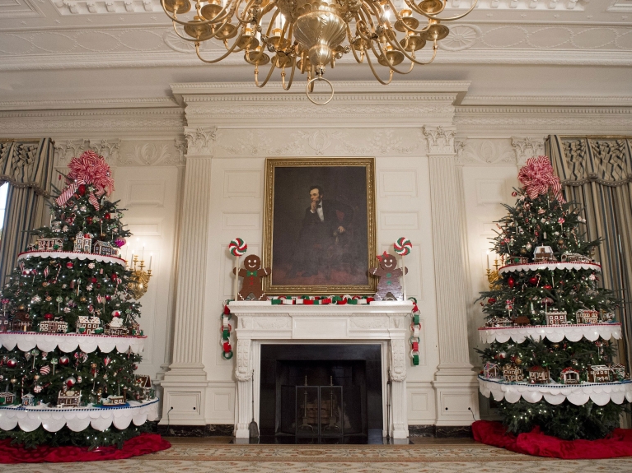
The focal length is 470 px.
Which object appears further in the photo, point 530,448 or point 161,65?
point 161,65

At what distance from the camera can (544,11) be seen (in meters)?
5.58

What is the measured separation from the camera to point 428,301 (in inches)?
246

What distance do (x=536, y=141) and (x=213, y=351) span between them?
5.56 meters

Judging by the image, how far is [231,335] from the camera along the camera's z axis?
20.2ft

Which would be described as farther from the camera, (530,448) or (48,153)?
(48,153)

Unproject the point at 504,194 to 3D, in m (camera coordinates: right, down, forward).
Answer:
(2.74, -0.61, 6.88)

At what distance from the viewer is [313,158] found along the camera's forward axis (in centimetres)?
669

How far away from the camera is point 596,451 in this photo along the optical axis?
4.54 metres

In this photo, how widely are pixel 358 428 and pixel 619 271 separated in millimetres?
4137

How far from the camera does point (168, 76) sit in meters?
6.69

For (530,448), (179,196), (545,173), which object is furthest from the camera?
(179,196)

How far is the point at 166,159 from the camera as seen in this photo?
278 inches

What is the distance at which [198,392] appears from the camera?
5937 mm

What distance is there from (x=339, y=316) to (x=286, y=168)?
2227 millimetres

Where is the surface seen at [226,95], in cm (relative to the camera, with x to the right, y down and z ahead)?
(-128, -202, 672)

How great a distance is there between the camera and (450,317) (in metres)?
6.12

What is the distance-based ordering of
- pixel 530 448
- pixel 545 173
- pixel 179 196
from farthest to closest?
pixel 179 196
pixel 545 173
pixel 530 448

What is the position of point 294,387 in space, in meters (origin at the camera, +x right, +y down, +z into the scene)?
(-0.28, 1.93, 6.05)

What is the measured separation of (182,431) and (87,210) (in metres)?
2.93

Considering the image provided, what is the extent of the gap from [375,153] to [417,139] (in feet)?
2.08

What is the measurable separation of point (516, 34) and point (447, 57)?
0.85 meters

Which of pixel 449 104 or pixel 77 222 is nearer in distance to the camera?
pixel 77 222
